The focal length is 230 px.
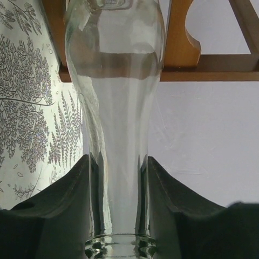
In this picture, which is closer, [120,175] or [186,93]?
[120,175]

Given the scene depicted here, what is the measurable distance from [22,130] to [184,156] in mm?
351

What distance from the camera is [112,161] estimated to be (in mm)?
124

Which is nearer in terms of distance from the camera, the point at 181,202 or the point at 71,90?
the point at 181,202

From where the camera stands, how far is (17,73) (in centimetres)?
16.6

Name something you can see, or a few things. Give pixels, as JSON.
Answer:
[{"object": "clear glass wine bottle", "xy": [116, 97]}]

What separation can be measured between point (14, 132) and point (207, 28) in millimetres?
423

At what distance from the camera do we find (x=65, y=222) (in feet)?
0.232

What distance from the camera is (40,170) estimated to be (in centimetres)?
20.9

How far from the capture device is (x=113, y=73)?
127 millimetres

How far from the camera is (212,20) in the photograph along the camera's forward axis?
1.488 ft

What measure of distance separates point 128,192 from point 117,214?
13 mm

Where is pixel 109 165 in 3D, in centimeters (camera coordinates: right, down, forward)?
(-1.1, 1.9, 12.4)

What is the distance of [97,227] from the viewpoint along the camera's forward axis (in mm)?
120

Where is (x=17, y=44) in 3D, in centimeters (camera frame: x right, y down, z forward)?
(-8.2, -6.2, 16.6)

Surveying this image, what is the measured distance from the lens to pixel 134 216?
0.121 m

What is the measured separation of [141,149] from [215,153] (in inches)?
14.71

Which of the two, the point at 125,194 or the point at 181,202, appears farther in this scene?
the point at 125,194
